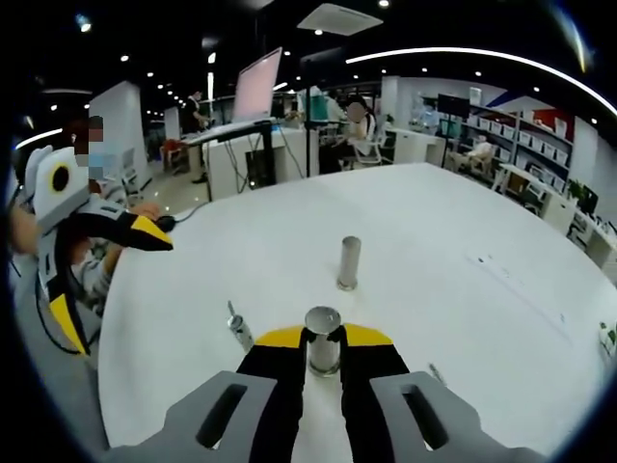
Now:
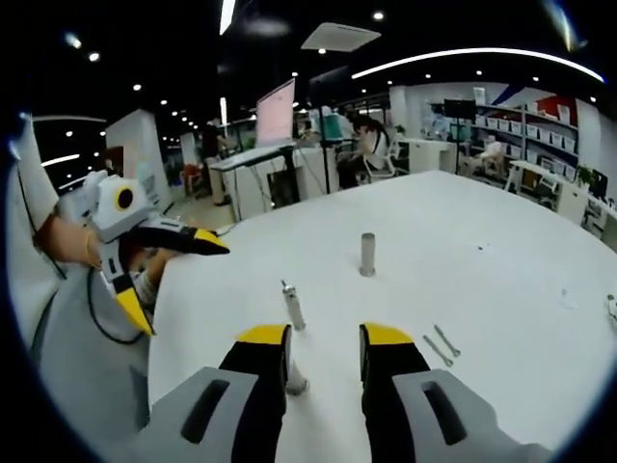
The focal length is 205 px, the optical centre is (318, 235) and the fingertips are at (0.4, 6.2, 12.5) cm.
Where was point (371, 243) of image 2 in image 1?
[355, 250]
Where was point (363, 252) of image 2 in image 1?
[344, 260]
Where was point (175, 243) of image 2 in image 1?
[113, 234]
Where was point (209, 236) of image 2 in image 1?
[149, 227]
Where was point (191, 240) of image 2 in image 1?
[128, 231]
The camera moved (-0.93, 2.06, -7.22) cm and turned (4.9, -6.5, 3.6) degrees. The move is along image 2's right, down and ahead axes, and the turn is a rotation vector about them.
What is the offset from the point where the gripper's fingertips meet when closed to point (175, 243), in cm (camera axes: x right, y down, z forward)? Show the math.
Same point in image 1: (113, 234)
Lens distortion: too large to triangulate
Depth ~ 20.3 cm
Right of the camera ~ -17.1 cm
Down from the camera ~ 0.9 cm
Offset = (right, down, depth) - fingertips = (-17.1, 0.9, 20.3) - (0.4, 6.2, 12.5) = (-17.5, -5.3, 7.8) cm
Would closing now pinch that exact spot? no
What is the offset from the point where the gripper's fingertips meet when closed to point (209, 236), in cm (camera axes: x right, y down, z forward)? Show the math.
Same point in image 1: (149, 227)
Lens distortion: too large to triangulate
Depth ~ 22.1 cm
Right of the camera ~ -13.0 cm
Down from the camera ~ 0.1 cm
Offset = (right, down, depth) - fingertips = (-13.0, 0.1, 22.1) - (0.4, 6.2, 12.5) = (-13.4, -6.1, 9.6) cm
Would closing now pinch that exact spot? no
